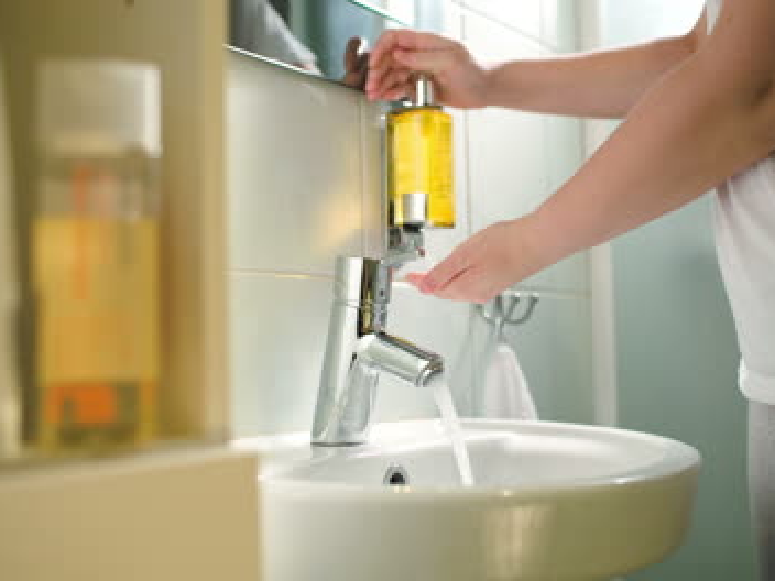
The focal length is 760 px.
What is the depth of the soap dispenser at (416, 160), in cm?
91.1
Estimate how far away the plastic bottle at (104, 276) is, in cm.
29.9
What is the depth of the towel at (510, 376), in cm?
104.4
